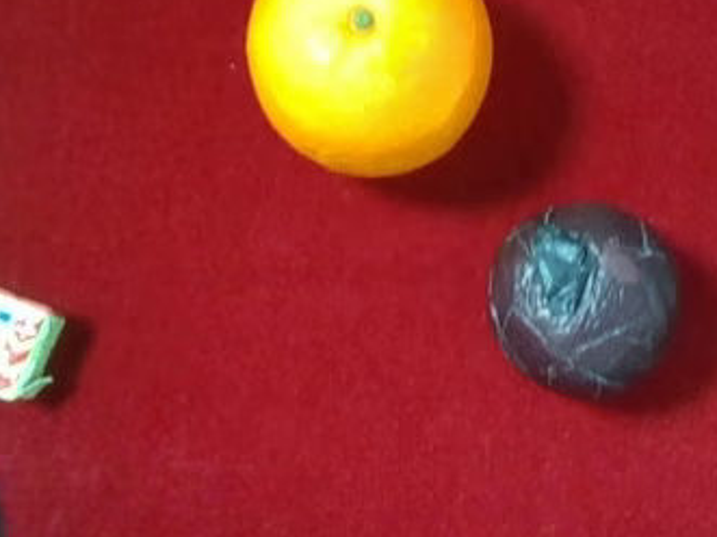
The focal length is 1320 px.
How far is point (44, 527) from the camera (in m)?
0.414
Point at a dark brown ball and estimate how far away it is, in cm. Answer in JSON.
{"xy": [581, 286], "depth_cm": 37.8}
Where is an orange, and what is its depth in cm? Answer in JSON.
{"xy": [369, 29], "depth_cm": 37.0}
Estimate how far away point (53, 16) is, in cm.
44.3
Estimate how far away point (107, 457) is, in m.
0.418
